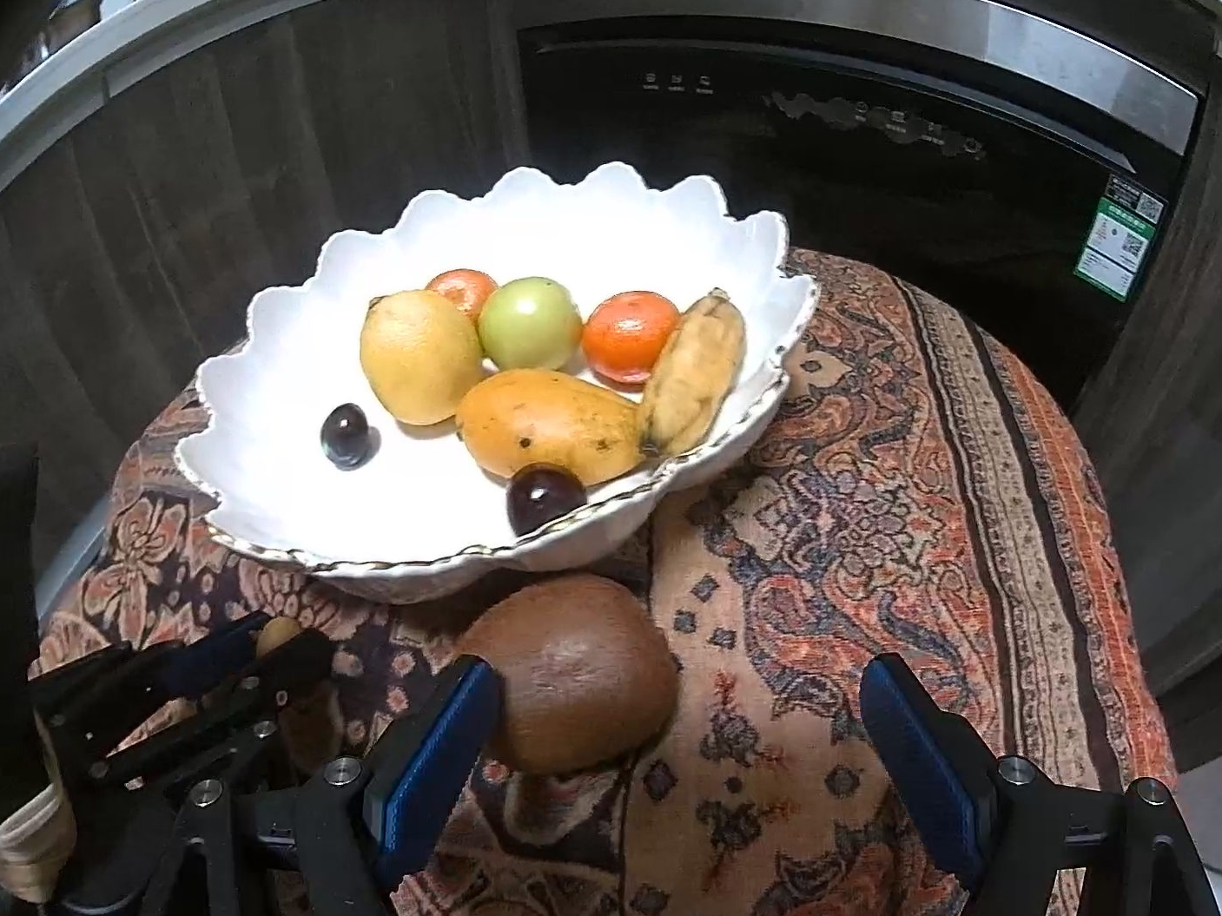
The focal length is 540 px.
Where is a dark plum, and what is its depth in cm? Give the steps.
Pixel: (541, 492)
Edges: (507, 509), (575, 475)
Apparent size = √((575 - 507)² + (509 - 475)²) = 76 px
Actual size ≈ 2.5 cm
Depth = focal length × actual size / apparent size = 540 × 2.5 / 76 = 17.8 cm
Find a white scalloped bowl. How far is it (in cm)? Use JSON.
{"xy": [416, 523], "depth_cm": 19.8}
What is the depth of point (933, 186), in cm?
30.2
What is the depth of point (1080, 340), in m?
0.304
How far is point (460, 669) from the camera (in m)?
0.103
